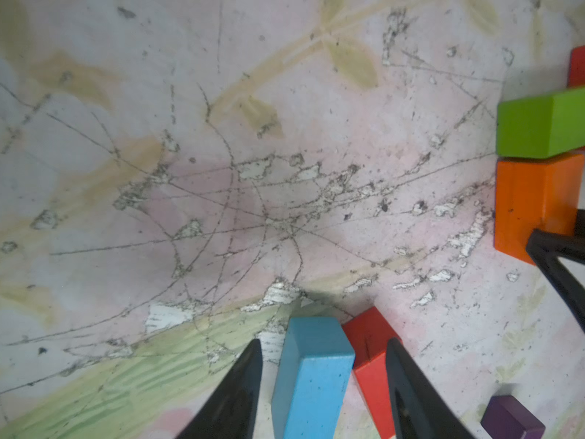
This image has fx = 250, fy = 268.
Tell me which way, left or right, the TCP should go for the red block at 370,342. right
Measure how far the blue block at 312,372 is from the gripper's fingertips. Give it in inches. 1.0
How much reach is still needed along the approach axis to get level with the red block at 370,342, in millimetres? 27
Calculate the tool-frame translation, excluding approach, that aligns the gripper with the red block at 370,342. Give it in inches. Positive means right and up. 0.9, -1.1
